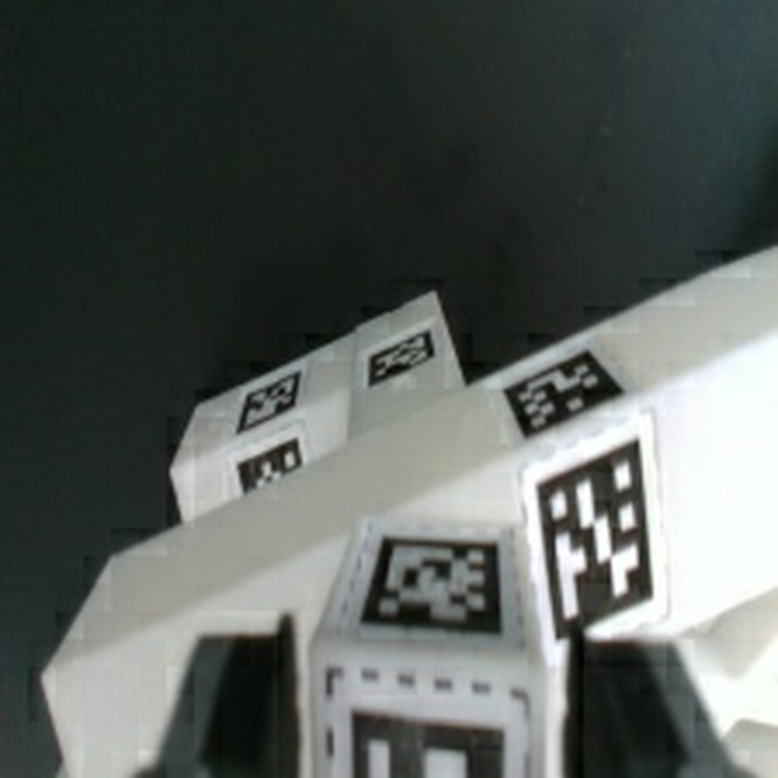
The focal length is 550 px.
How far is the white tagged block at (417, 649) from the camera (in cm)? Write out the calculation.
Actual size ≈ 2.3 cm
Edges: (314, 649), (522, 649)
Size in the image = 522 - 314 = 208 px
Depth = focal length * actual size / size in the image = 550 * 2.3 / 208 = 6.1 cm
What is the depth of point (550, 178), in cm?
19.3
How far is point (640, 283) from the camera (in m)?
0.200
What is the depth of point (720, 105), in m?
0.191
